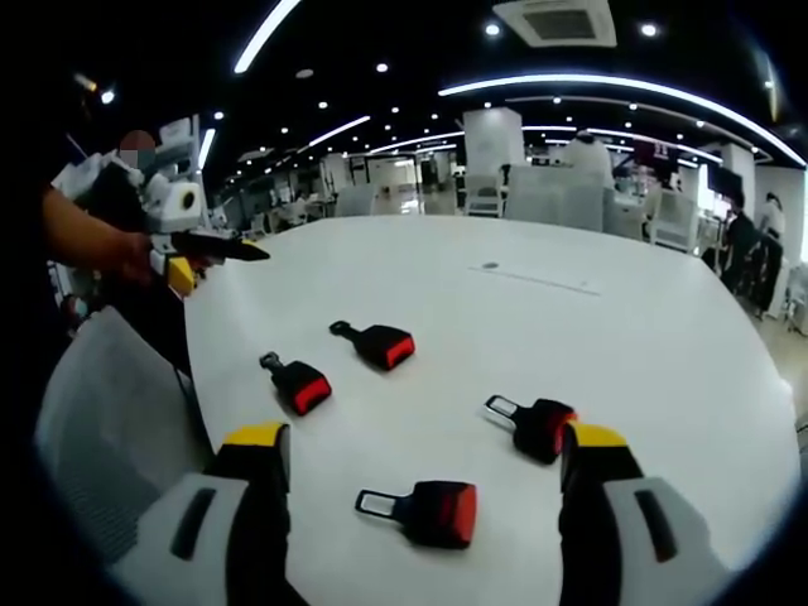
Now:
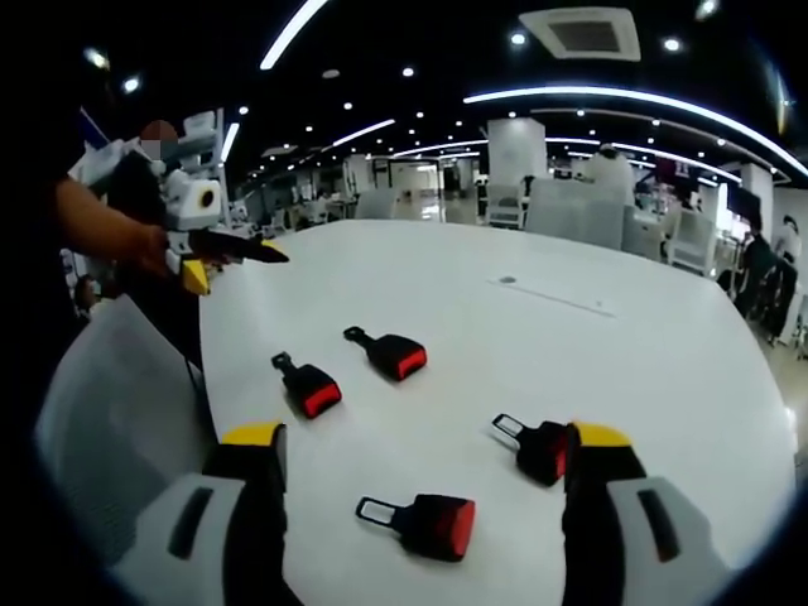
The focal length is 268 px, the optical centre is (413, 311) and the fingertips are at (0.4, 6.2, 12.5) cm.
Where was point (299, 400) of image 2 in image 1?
[289, 398]
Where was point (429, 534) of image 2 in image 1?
[432, 522]
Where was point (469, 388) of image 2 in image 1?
[458, 372]
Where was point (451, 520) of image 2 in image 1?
[452, 507]
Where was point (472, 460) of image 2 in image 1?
[468, 443]
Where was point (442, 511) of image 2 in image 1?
[443, 499]
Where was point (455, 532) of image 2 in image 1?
[457, 518]
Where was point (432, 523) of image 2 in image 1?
[434, 511]
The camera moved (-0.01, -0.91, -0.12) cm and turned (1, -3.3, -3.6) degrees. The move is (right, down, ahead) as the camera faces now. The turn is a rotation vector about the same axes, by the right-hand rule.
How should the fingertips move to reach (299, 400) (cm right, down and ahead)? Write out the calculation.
Same point in image 1: (289, 398)
Lens distortion: too large to triangulate
Depth by eye ≈ 25.4 cm
Right of the camera ≈ -12.0 cm
Down from the camera ≈ 9.5 cm
Offset = (right, down, depth) − fingertips = (-12.0, 9.5, 25.4) − (0.4, 6.2, 12.5) = (-12.4, 3.3, 12.9) cm
Between the fingers? no
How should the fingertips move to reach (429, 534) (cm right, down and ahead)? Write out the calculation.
Same point in image 1: (432, 522)
Lens distortion: too large to triangulate
Depth by eye ≈ 13.3 cm
Right of the camera ≈ 1.1 cm
Down from the camera ≈ 15.0 cm
Offset = (right, down, depth) − fingertips = (1.1, 15.0, 13.3) − (0.4, 6.2, 12.5) = (0.7, 8.8, 0.8) cm
Between the fingers? no
